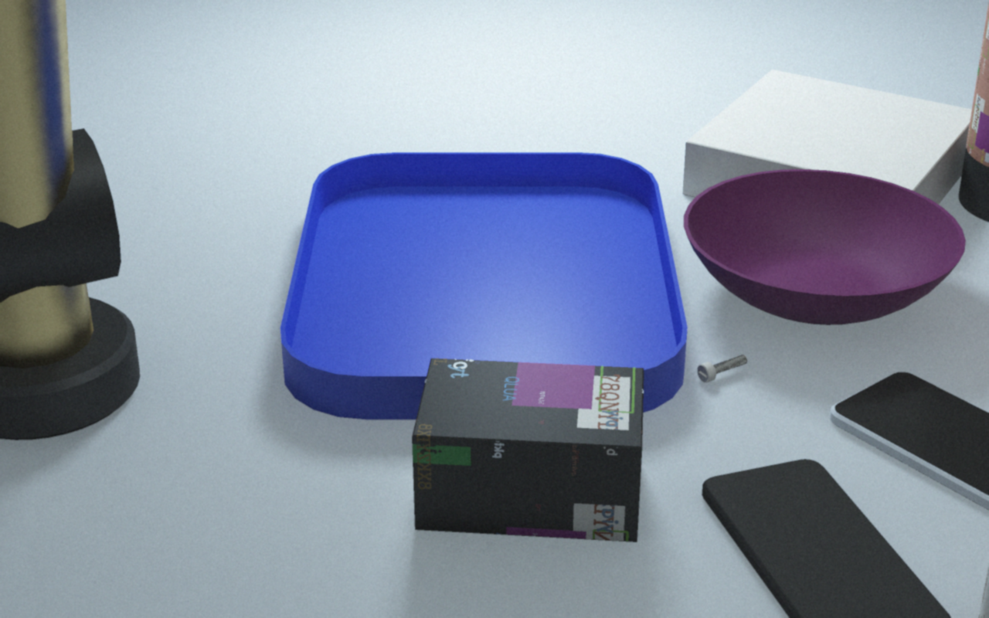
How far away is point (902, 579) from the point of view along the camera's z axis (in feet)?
2.559

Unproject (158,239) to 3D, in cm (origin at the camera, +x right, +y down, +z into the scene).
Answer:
(-23.0, -4.7, 110.8)

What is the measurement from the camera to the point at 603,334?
39.01 inches

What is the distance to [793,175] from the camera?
1.093 m

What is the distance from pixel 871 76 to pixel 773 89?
0.572ft

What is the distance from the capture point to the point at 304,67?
1.386 metres

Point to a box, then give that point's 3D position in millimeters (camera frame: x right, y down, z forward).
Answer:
(830,136), at (240, -123, 1154)

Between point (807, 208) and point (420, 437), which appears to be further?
point (807, 208)

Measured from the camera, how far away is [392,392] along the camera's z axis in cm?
90.6

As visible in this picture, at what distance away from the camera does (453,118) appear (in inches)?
50.79

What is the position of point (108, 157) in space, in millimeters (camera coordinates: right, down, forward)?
(-293, -115, 1227)

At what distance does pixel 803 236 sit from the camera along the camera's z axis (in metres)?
1.087

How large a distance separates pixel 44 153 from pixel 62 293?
9.7 centimetres

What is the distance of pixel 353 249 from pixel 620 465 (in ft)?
1.157

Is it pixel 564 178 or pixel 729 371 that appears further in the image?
pixel 564 178

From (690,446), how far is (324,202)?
37.0 centimetres

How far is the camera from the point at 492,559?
2.647ft

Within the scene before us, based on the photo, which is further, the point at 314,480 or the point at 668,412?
the point at 668,412
